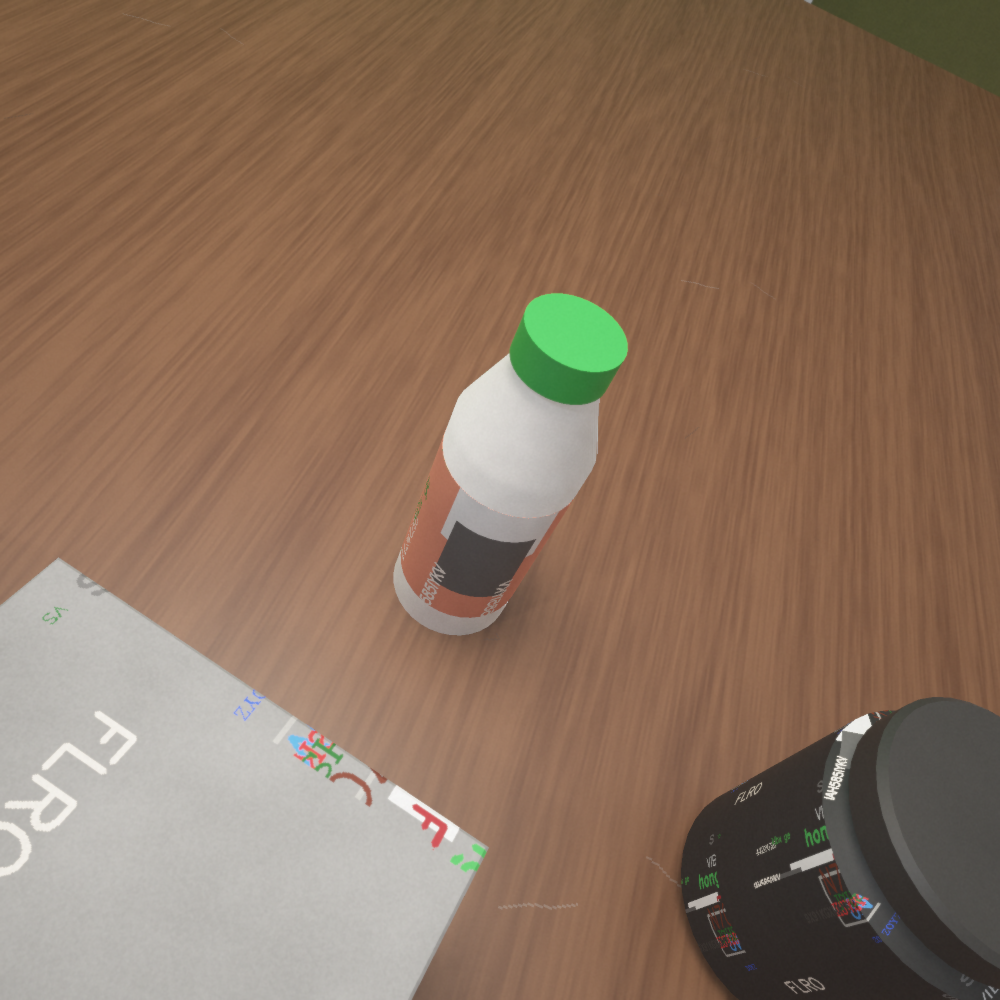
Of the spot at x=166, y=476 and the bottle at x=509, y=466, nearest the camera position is the bottle at x=509, y=466.
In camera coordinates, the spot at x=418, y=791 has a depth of 10.4 inches.
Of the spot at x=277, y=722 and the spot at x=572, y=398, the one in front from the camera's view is the spot at x=277, y=722.
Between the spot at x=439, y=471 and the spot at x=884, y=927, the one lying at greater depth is the spot at x=439, y=471.
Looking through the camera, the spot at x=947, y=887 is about 7.2 inches away.
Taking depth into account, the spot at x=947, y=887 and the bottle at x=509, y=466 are 5.9 inches apart.
